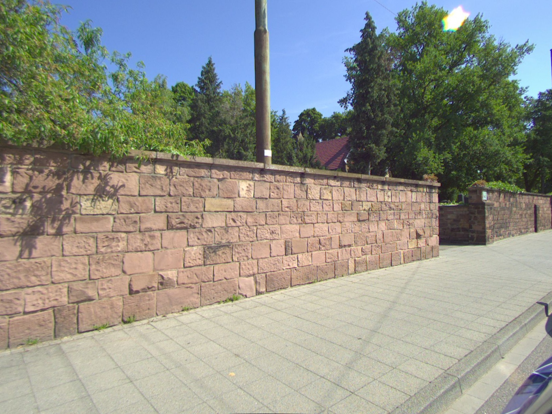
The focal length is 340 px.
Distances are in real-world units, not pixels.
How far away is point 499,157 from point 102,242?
30.4 meters

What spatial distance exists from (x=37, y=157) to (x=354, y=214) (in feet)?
17.5

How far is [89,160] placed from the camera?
3.67 m

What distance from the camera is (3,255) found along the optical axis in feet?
10.4

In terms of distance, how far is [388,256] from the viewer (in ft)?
25.1

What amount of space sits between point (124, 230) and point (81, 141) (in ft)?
3.39

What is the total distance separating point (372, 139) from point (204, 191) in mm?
14669

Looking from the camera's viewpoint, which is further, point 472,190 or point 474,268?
point 472,190

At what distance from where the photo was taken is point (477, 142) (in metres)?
28.3

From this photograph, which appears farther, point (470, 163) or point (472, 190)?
point (470, 163)

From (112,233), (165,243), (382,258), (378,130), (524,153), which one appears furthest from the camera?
(524,153)

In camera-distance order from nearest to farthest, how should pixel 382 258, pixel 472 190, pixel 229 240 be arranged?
pixel 229 240
pixel 382 258
pixel 472 190

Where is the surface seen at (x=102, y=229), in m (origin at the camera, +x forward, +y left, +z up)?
(3.73, 1.91, -0.24)

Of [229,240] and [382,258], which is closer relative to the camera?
[229,240]

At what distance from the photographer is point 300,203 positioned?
5.80 meters

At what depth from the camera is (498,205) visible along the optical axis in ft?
45.6

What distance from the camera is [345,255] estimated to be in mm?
6633

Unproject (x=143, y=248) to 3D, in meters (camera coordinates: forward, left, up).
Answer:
(4.03, 1.58, -0.48)

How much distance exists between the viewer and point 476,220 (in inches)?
506

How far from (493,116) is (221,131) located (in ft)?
74.1

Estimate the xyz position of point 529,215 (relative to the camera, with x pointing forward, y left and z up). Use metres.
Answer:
(16.84, -12.26, -0.37)

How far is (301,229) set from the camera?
587 cm

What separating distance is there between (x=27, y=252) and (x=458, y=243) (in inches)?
525
